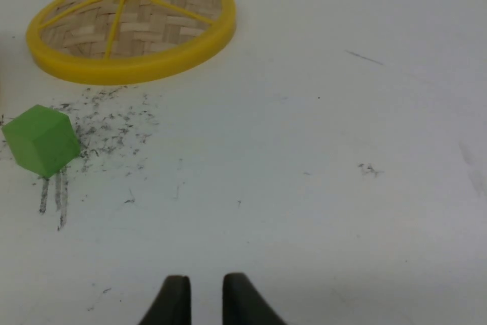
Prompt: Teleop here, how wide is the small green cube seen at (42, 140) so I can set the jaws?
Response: 2.0 in

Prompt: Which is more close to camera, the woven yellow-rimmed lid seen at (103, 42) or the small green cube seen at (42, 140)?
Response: the small green cube

